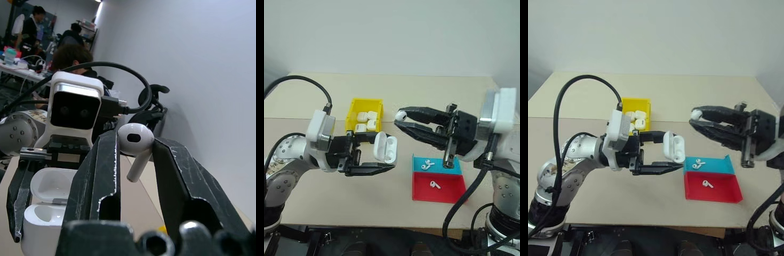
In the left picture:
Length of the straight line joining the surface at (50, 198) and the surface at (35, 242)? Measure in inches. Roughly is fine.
Roughly 1 inch in a straight line.
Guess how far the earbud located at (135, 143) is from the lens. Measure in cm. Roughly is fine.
Somewhere near 10 centimetres.
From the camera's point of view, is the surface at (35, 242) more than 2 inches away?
Yes.
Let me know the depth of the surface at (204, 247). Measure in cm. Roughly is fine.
Somewhere near 5 centimetres.
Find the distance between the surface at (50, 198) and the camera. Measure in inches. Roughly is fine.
Around 5 inches.
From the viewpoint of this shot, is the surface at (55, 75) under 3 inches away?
No.
